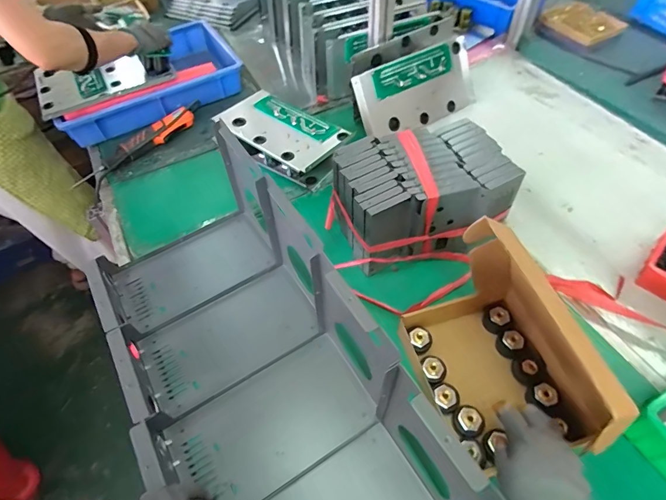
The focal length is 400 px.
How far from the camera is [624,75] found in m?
0.966

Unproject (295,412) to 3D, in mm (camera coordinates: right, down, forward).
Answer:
(-53, 227, 552)

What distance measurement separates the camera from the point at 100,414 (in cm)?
125.2

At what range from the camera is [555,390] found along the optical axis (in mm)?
525

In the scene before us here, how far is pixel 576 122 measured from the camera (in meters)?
0.903

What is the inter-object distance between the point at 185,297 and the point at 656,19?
4.440 ft

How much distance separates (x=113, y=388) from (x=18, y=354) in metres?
0.445

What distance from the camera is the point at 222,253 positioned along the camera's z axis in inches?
27.44

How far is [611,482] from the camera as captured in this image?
1.619 feet

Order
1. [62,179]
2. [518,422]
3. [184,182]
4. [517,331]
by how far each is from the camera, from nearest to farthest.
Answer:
[518,422]
[517,331]
[184,182]
[62,179]

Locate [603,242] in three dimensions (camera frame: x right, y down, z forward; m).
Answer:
(0.475, -0.013, 0.712)

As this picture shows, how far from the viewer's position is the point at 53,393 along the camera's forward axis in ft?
4.344

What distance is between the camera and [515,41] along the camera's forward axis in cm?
107.2

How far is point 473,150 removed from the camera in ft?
2.061

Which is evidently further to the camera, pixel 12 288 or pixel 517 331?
pixel 12 288

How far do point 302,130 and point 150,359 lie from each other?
509 mm

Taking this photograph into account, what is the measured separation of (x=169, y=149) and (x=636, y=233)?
3.092ft

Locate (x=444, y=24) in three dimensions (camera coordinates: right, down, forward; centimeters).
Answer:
(25.0, -50.7, 90.2)

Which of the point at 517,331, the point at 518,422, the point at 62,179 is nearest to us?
the point at 518,422

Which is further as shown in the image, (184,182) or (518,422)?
(184,182)

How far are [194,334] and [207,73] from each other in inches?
25.04

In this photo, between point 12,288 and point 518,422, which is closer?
point 518,422

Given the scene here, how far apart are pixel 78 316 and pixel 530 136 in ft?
5.196
